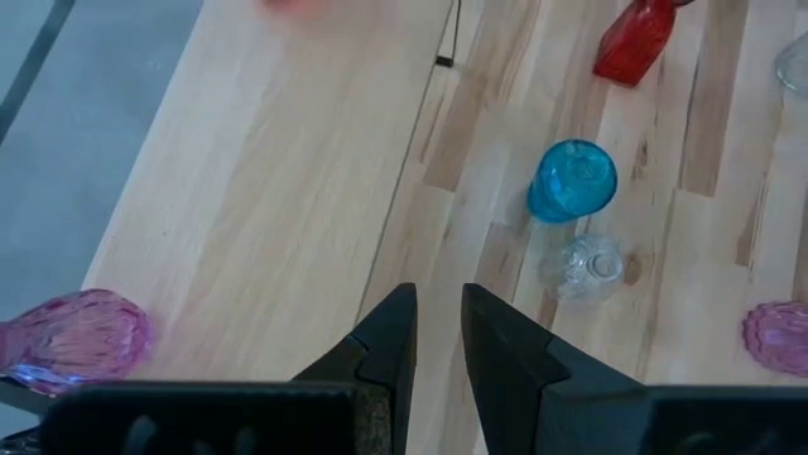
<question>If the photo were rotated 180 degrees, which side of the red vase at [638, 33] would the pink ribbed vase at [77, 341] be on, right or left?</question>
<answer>Right.</answer>
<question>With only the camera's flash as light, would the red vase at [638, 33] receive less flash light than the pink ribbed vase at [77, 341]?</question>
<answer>Yes.</answer>
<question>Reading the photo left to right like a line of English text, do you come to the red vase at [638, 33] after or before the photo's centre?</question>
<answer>After.</answer>
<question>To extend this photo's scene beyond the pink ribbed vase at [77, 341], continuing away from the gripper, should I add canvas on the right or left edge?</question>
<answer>Left.</answer>
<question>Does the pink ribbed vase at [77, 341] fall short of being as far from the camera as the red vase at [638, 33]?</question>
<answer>Yes.</answer>
